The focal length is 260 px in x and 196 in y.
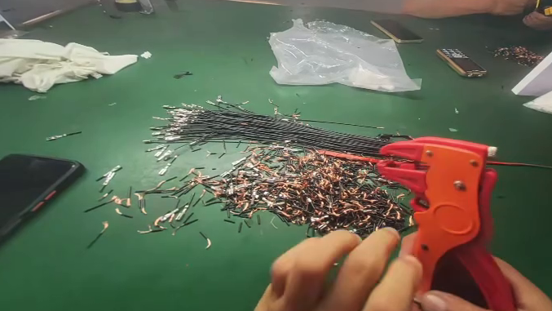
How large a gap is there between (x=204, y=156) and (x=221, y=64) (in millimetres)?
255

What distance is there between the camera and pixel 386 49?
467 millimetres

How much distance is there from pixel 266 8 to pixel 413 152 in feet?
2.439

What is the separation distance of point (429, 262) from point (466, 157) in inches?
3.74

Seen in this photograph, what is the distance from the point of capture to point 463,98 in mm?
382

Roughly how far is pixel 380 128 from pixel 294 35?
28.5 cm

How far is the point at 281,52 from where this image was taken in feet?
1.372

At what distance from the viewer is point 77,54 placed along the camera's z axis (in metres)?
0.420

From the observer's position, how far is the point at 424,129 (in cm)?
34.1

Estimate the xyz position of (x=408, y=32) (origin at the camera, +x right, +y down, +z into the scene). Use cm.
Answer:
(33.8, -41.6, 54.7)

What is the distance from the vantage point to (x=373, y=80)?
38.5cm

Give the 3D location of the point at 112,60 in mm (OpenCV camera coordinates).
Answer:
(-266, -209, 447)

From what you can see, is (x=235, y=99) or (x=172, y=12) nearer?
(x=235, y=99)

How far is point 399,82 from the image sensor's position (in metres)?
0.384

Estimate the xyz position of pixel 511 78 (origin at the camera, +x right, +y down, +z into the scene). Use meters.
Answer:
(0.480, -0.198, 0.416)

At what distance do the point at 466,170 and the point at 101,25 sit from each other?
754 mm

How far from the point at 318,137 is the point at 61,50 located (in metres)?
0.421

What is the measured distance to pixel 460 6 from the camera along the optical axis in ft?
1.619

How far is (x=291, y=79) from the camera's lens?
15.93 inches
